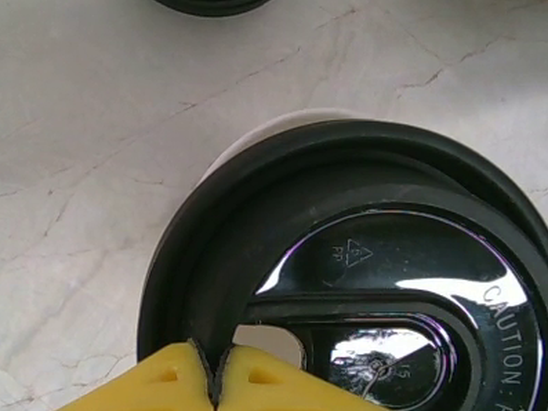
what is distance of the black lid at pixel (441,298) to the camera
A rough figure will do. About 104 mm.
Estimate the depth separation of the spot at pixel (152,54) relative to the spot at pixel (271,239). A rough figure will do. 156 mm, approximately.
Please report the distance between the lens and the spot at pixel (131,170). A rough figure will do. Somewhere near 241 mm.
In the actual world, the black lid at pixel (441,298) is how far from the spot at pixel (192,113)? A rough figure will do. Roughly 172 mm.
How far from the camera would you say the spot at pixel (216,299) is? A rough figure will do. Its depth is about 91 mm.
